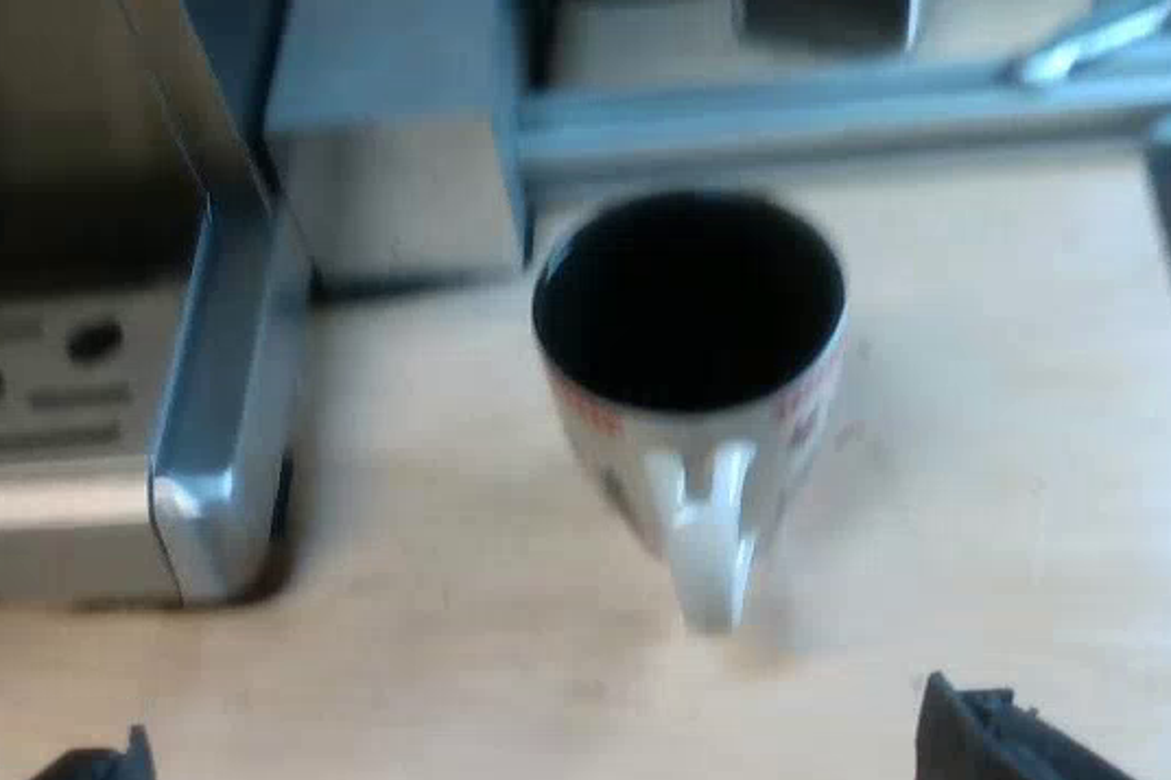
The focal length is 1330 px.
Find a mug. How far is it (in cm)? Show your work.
Pixel: (691, 372)
Opposite edges: (668, 570), (700, 191)
Size in pixels = sqrt((700 - 668)**2 + (570 - 191)**2) = 380 px
True size ~ 10.7 cm
Depth = focal length * true size / size in pixels = 1330 * 10.7 / 380 = 37.4 cm
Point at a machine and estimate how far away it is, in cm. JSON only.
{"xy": [221, 438], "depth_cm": 41.8}
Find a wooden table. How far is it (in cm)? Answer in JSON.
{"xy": [451, 722], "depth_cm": 40.8}
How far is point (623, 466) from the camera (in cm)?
35.4
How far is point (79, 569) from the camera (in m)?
0.418
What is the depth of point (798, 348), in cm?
36.4
